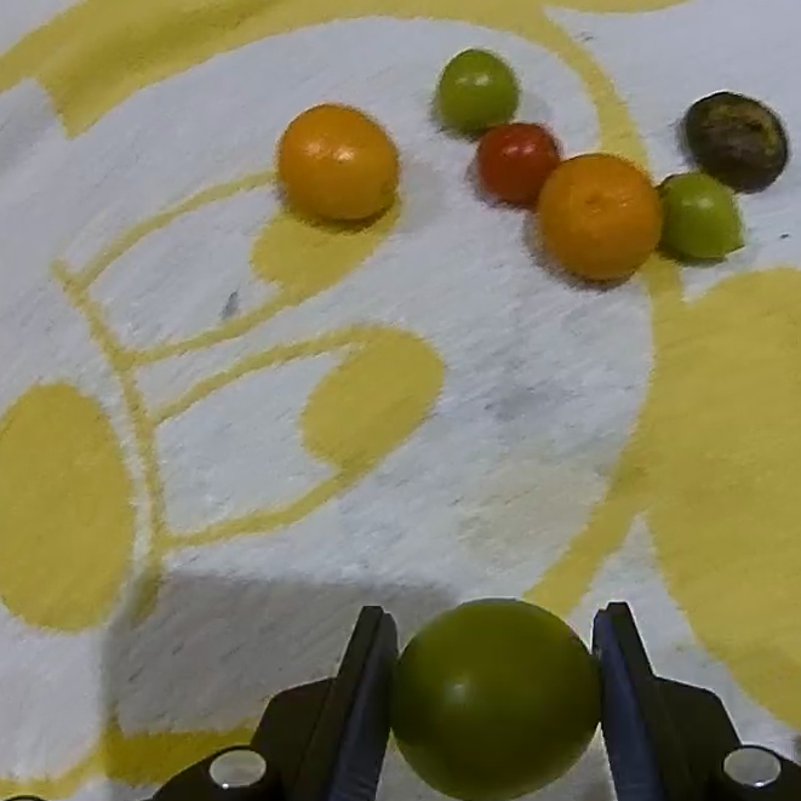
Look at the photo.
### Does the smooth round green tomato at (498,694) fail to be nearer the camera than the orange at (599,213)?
no

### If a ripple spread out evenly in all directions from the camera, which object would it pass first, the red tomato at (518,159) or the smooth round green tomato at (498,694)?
the smooth round green tomato

